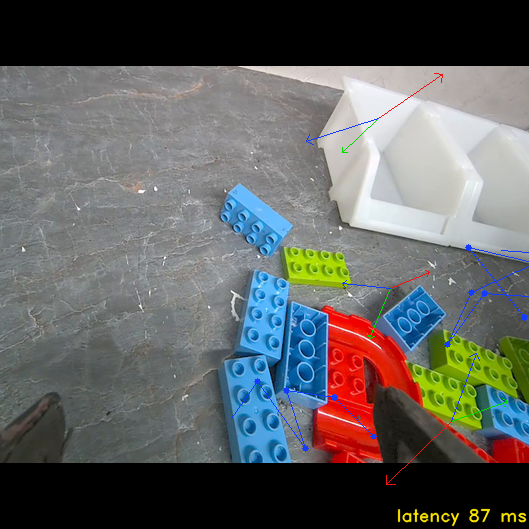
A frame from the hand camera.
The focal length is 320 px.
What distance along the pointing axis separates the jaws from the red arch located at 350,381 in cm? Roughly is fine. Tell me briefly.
10 cm along the approach axis.
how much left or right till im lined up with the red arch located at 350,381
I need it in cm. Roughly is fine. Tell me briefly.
Maybe 10 cm right.
